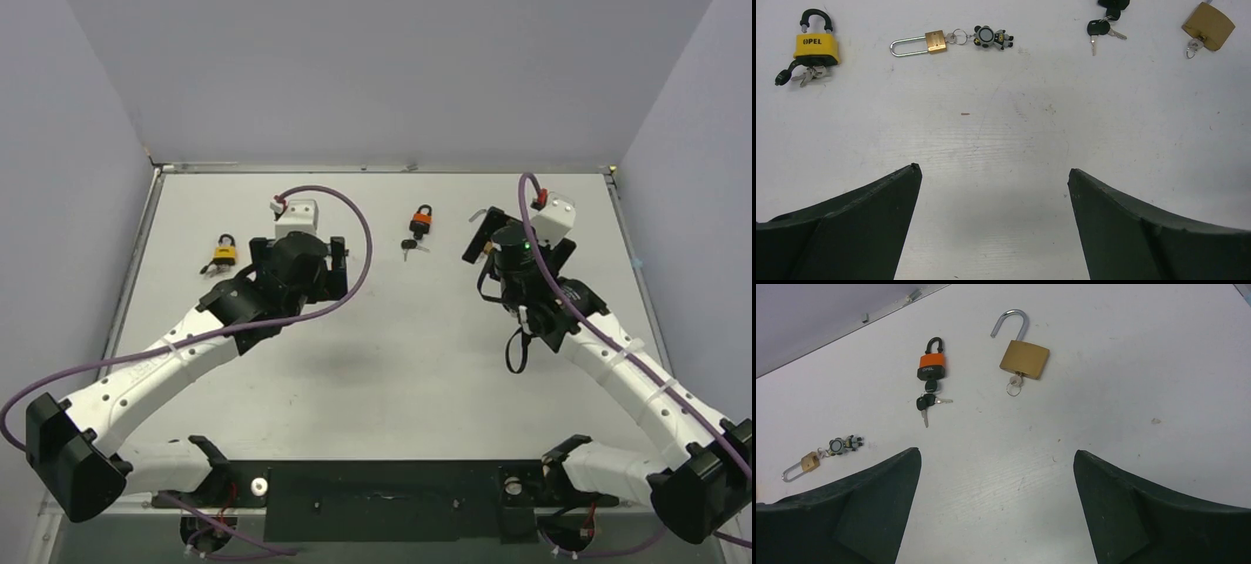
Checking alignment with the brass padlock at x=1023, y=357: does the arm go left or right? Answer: right
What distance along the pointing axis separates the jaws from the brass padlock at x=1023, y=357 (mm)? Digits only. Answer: 250
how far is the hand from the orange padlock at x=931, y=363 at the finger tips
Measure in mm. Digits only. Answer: 324
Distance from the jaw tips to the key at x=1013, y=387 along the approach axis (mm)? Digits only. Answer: 223
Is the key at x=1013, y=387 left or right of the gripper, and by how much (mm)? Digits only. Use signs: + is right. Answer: +23
